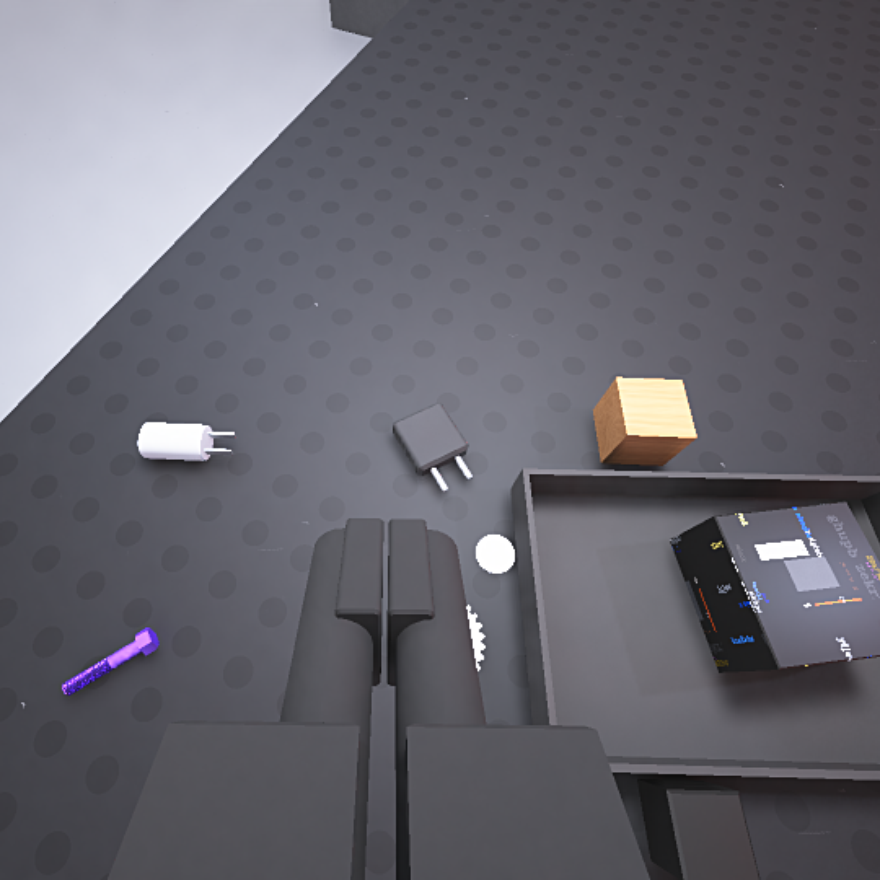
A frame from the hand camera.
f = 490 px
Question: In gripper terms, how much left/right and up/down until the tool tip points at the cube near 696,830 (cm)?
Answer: right 14.1 / down 19.7

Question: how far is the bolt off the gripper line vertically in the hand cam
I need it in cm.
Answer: down 17.7

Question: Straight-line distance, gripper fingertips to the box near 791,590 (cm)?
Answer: 26.4

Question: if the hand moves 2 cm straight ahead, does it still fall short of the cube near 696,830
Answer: Yes.

